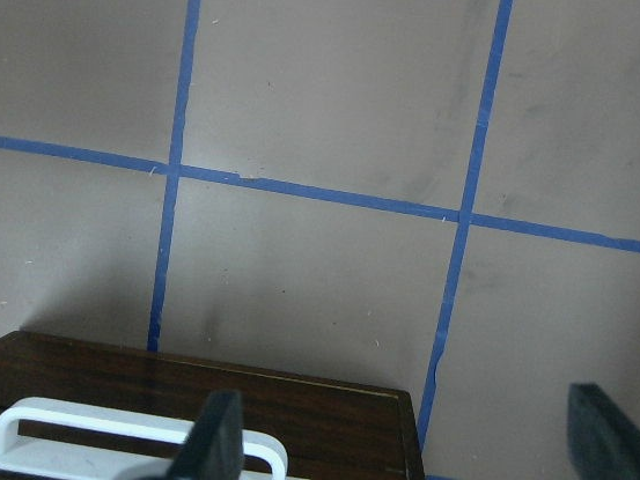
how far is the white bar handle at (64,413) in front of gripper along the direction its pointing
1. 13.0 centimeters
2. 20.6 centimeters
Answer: 1
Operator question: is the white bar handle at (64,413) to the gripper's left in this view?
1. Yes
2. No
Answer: 1
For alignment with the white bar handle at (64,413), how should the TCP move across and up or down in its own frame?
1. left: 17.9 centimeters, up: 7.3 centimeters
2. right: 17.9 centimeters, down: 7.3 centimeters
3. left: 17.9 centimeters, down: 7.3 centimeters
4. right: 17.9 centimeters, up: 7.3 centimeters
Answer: 3
